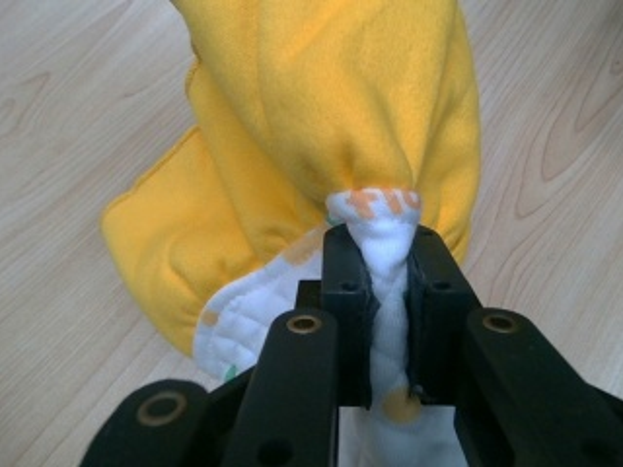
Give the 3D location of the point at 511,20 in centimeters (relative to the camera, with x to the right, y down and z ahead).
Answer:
(12.7, -13.5, 25.9)

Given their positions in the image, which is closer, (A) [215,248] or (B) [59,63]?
(A) [215,248]

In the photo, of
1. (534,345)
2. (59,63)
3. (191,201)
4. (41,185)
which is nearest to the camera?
(534,345)

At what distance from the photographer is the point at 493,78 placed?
24.7cm

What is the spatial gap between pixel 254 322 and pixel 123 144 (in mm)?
162

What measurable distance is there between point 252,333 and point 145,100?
0.589 ft

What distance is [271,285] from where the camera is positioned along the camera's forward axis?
126 mm

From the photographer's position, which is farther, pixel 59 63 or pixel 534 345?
pixel 59 63

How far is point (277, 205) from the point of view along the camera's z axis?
122mm

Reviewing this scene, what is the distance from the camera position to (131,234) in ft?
0.585

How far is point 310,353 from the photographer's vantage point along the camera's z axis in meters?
0.064

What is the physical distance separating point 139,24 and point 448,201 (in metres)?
0.240

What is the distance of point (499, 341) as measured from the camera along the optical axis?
6.5cm

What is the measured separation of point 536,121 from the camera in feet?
0.778

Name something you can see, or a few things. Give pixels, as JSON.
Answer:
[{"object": "cloth", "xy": [331, 125]}]

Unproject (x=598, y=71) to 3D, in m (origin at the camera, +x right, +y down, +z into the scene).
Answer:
(0.175, -0.099, 0.246)

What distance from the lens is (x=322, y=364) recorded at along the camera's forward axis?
0.202 ft

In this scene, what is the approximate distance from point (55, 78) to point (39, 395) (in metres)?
0.181
